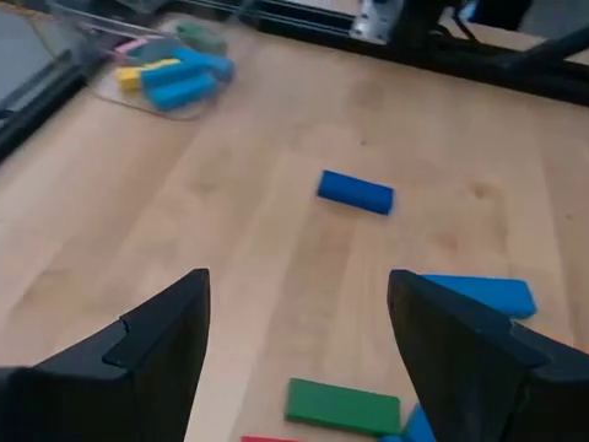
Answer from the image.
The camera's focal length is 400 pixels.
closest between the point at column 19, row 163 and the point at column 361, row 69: The point at column 19, row 163.
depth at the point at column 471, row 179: 0.436 m.
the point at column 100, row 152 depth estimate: 0.392 m.
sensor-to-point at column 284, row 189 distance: 0.393 m.
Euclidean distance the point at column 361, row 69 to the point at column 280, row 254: 0.328 m.
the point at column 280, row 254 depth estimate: 0.345 m.
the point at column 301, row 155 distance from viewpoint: 0.427 m.
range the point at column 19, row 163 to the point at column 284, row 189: 0.262 m.
